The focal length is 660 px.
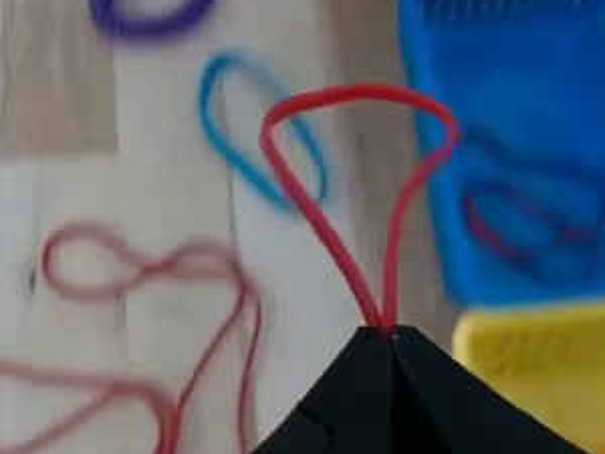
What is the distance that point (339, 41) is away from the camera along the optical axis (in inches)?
11.30

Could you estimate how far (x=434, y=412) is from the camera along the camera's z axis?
73mm

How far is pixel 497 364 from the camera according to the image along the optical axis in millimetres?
221

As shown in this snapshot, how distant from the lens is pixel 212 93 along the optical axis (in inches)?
10.83

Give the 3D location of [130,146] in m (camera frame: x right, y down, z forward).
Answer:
(-0.069, -0.032, 0.265)

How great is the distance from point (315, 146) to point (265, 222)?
39mm

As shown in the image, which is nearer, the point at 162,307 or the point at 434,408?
the point at 434,408

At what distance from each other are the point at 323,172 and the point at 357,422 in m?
0.199

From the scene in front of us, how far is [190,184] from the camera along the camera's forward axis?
0.261 metres

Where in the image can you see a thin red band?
[359, 178]

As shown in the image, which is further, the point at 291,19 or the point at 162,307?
the point at 291,19

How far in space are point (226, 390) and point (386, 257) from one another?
3.02 inches

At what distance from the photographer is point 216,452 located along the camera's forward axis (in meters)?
0.227

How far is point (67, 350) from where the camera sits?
0.237 meters

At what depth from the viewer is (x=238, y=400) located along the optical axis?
9.21 inches

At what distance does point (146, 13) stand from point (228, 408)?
0.171 meters

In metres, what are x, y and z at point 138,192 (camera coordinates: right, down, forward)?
(-0.064, -0.013, 0.259)
